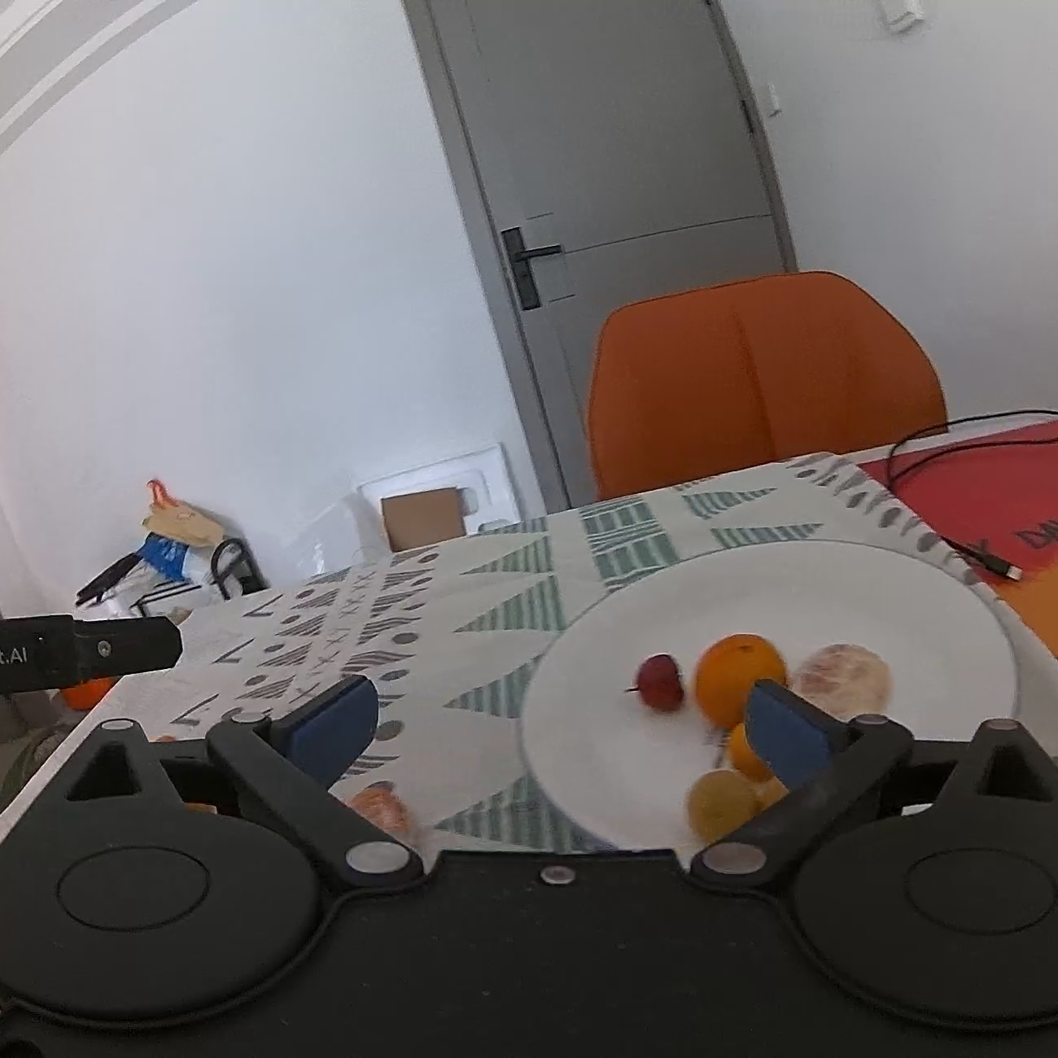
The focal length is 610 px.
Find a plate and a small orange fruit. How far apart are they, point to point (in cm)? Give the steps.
Plate: at (619, 766), depth ≈ 24.2 cm
Small orange fruit: at (727, 670), depth ≈ 24.0 cm
Difference in the image plane ≈ 6.0 cm
Depth difference = 24.2 - 24.0 = 0.2 cm
Total distance = √(difference in the image plane² + depth difference²) = √(6.0² + 0.2²) = 6.0 cm
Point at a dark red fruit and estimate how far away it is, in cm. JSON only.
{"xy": [660, 684], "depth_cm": 26.6}
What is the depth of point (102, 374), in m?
1.626
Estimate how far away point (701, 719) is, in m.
0.262
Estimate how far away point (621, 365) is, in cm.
73.7
